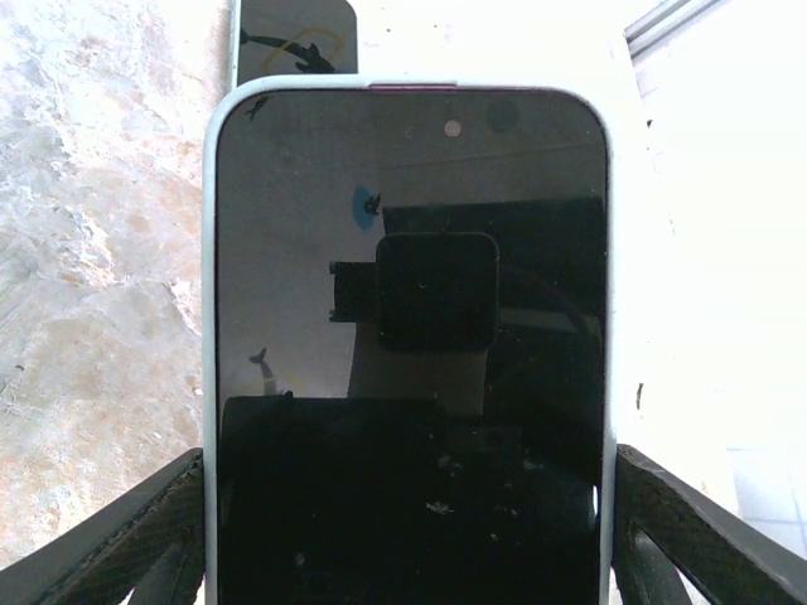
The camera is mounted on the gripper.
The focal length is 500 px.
Operator: Gripper needs to face the phone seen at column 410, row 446. What's the shift across and up/down, in cm? Reply in plain English.
Robot: Centering the claw on the phone means moving it 0.0 cm to the right and 1.1 cm up.
Operator: What's the range from the camera to the phone, in cm? Reply in plain English.
Robot: The estimated depth of the phone from the camera is 8.7 cm.
